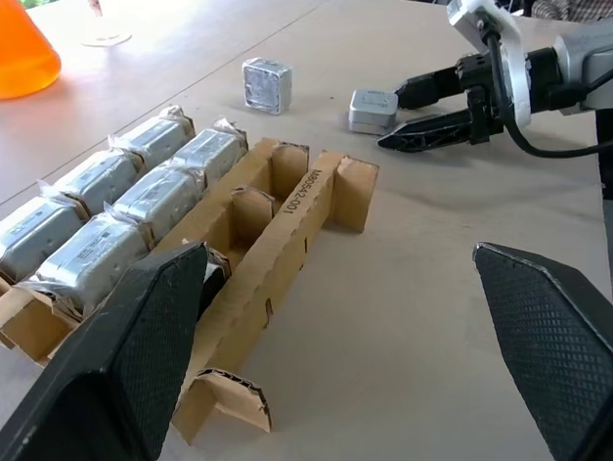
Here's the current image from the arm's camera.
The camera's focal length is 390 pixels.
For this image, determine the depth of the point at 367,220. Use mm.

258 mm

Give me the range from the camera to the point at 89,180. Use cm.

21.3 cm

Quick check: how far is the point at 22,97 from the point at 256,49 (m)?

0.255 m

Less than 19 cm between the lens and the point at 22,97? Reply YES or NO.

NO

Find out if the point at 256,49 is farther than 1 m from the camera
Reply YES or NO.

NO

